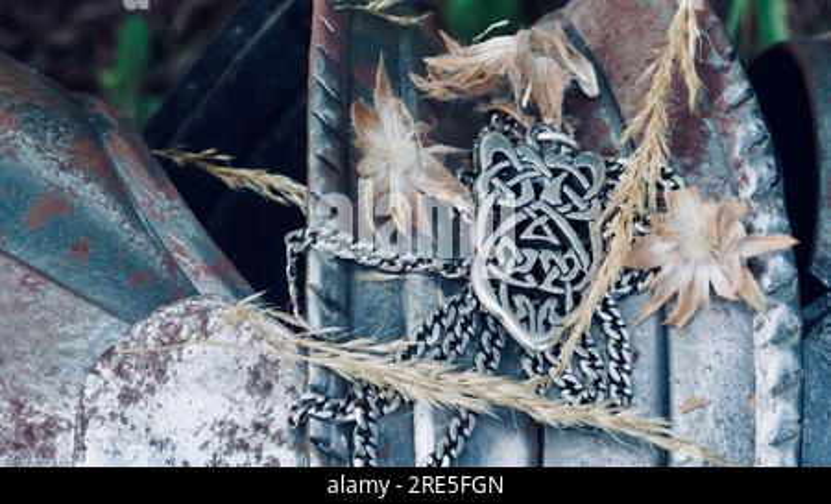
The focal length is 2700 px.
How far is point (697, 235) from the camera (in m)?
0.56
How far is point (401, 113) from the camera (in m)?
0.56
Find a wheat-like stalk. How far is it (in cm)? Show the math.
Location: (453, 383)
Edge pixels: (228, 320), (734, 464)
Apparent size = √((734 - 228)² + (464 - 320)²) = 526 px
Physical size ≈ 10.3 cm
Distance = focal length × physical size / apparent size = 2700 × 10.3 / 526 = 52.9 cm
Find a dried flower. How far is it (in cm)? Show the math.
Location: (514, 67)
Edge pixels: (412, 76), (593, 67)
Apparent size = √((593 - 412)² + (76 - 67)²) = 181 px
Physical size ≈ 3.8 cm
Distance = focal length × physical size / apparent size = 2700 × 3.8 / 181 = 56.7 cm
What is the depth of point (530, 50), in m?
0.58
